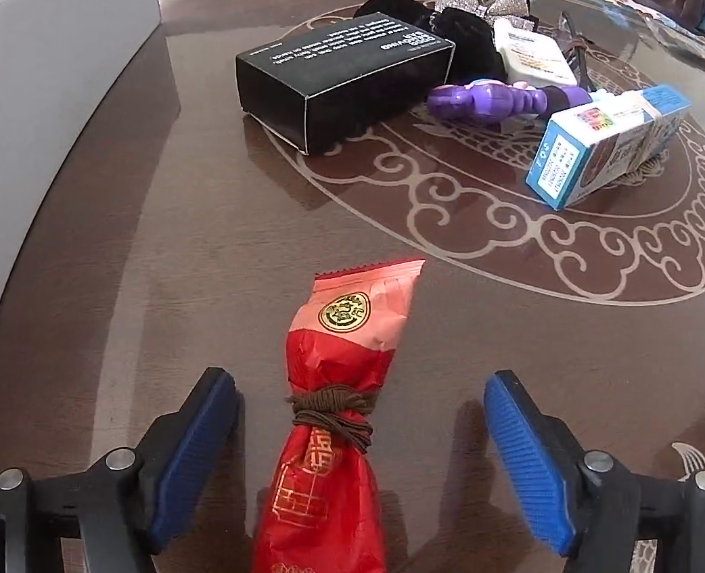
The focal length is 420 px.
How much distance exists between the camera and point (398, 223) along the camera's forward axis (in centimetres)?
16.3

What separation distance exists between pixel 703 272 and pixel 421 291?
0.159 metres

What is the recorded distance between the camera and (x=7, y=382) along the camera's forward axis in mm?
114

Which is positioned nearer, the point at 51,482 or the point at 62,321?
the point at 51,482

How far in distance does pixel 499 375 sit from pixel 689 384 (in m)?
0.101

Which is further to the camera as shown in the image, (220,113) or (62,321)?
(220,113)

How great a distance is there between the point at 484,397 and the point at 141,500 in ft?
0.318

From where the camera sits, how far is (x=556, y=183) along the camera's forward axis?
6.40 inches

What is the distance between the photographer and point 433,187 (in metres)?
0.175

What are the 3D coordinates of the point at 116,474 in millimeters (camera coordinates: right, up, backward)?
(-48, -39, -69)

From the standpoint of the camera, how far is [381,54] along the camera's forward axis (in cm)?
17.6

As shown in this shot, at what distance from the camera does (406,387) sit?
128 mm

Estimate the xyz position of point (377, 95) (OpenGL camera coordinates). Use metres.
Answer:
(0.012, 0.089, -0.179)

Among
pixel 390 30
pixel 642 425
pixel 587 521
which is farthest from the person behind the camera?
pixel 390 30

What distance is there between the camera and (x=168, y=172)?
0.571ft

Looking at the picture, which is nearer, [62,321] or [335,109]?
[62,321]

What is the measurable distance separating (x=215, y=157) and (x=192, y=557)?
16.3cm

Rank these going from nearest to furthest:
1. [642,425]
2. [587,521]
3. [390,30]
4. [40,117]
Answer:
[587,521], [642,425], [40,117], [390,30]

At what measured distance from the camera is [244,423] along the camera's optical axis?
0.118 m

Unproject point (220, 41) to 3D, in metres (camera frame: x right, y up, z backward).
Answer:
(-0.096, 0.175, -0.251)

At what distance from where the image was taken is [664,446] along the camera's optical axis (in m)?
0.114

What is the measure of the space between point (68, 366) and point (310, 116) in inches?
5.31
